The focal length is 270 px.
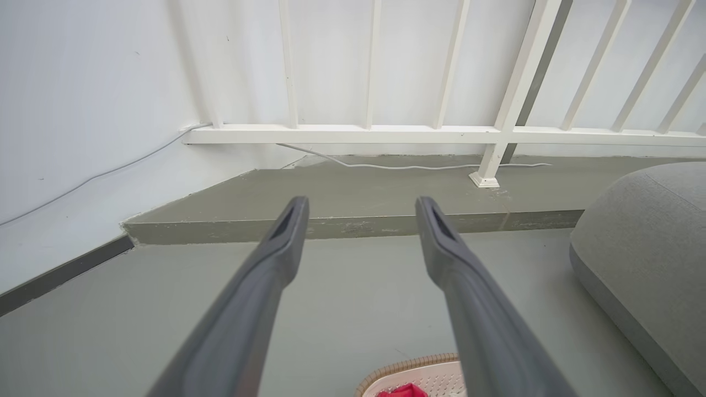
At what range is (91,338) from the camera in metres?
0.488

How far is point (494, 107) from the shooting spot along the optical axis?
37.85 inches

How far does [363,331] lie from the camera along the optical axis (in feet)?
1.735

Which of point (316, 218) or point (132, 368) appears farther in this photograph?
point (316, 218)

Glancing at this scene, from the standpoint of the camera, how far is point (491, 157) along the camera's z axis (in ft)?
2.596

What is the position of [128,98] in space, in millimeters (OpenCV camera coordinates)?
(-464, -189, 545)

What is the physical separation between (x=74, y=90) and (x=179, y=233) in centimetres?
36.8

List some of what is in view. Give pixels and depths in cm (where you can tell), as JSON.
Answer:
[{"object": "white cable", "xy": [408, 167]}, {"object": "white railing", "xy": [440, 134], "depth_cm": 72.8}, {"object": "basket", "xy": [429, 375]}, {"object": "white wall", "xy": [83, 111], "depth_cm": 49.6}]

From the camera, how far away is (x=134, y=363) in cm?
45.9

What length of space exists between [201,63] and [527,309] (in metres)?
0.899

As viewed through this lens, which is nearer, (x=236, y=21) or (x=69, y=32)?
(x=69, y=32)

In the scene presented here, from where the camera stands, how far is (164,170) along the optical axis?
665 millimetres

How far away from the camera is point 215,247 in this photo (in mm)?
690

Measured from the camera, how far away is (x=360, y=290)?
0.603m

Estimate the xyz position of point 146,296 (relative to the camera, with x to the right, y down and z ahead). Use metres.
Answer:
(-0.443, 0.234, 0.568)

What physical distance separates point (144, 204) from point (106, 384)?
15.28 inches

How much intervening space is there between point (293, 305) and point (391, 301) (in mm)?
210
